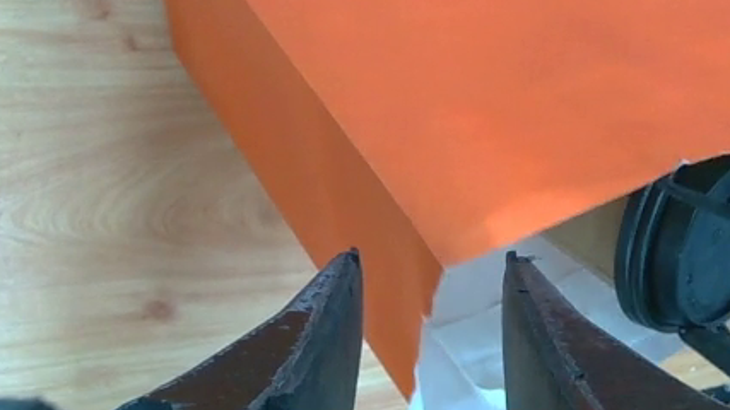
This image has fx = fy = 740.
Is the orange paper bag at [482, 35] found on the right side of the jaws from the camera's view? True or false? true
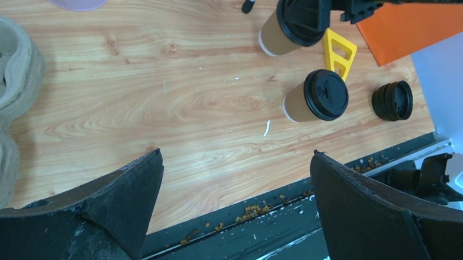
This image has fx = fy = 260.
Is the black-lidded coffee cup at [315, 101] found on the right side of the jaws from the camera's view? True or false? true
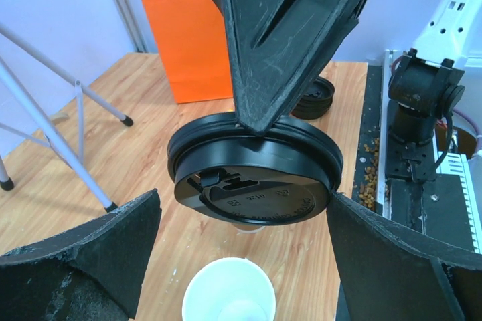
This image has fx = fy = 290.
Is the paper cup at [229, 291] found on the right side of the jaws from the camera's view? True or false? false
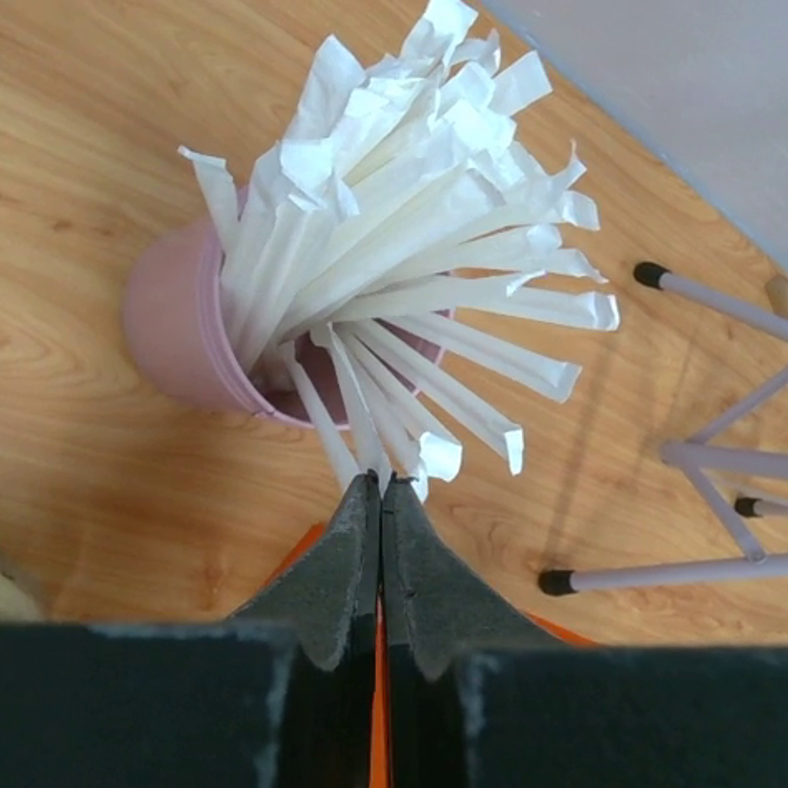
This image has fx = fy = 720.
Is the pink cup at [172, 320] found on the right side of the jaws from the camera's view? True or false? false
